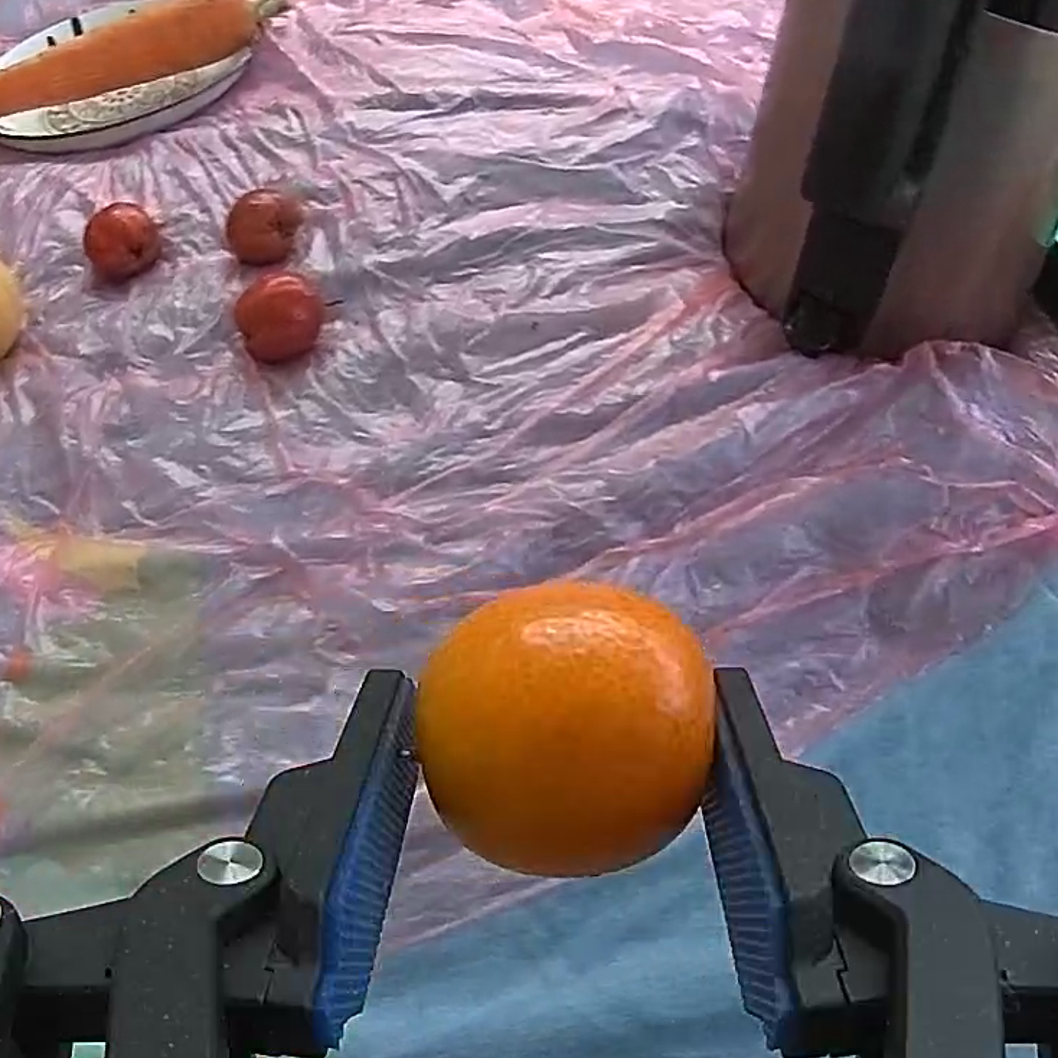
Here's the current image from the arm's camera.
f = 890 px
If a grasp were aimed at the exact centre of this view, on which side of the carrot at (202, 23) would the gripper close, right or left?
Right.
With view-space z negative in front of the camera, would the tangerine at (562, 707) or the carrot have a z of greater magnitude? Answer the tangerine at (562, 707) or the carrot.
The carrot.
If I tell someone standing where the camera is to look left of the carrot to find the tangerine at (562, 707), is that correct advice?
No.
With two side-by-side cameras at this spot, which would have the bigger pixel offset between views: the carrot or the tangerine at (562, 707)?
The tangerine.
If this photo were flipped upside down, would the tangerine at (562, 707) appear below the carrot?
No.
